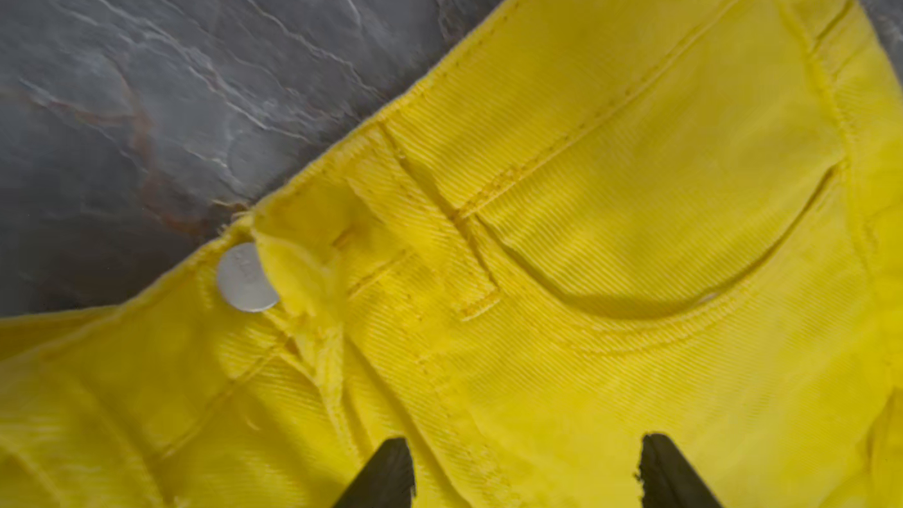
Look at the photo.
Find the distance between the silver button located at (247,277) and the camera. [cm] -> 10.8
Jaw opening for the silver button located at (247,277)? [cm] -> 1.2
